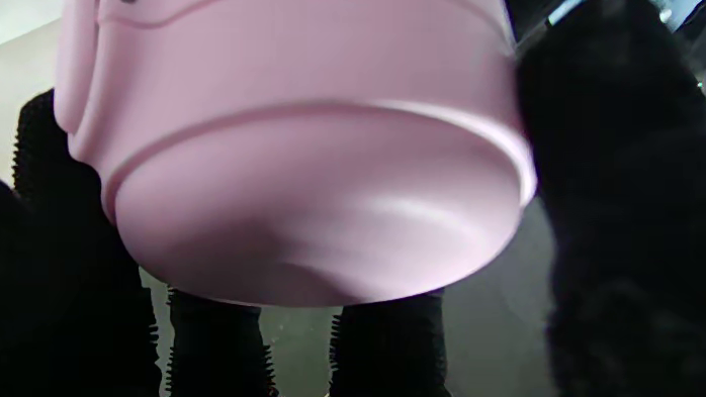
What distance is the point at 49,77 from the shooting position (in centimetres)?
58.3

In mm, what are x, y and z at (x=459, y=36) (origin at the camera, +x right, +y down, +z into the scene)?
(13, -21, 78)

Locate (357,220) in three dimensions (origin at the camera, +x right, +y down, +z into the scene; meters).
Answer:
(0.000, 0.003, 0.079)

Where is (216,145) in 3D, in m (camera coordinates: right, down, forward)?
(-0.018, -0.007, 0.070)

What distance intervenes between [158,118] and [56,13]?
25.14 inches

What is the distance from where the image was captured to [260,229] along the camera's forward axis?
0.254ft

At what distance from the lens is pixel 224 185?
7.2cm

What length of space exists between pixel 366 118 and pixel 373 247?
0.074 ft

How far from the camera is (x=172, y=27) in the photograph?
73 millimetres

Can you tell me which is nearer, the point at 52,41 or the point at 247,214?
the point at 247,214

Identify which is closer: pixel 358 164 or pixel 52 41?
pixel 358 164

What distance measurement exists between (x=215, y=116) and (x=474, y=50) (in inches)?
1.41

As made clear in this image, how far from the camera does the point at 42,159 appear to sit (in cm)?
7.8

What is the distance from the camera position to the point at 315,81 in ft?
0.227

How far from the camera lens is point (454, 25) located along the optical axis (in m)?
0.078

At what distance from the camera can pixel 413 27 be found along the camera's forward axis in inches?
2.95

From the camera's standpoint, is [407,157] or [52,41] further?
[52,41]

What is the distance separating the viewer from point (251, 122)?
6.9 centimetres
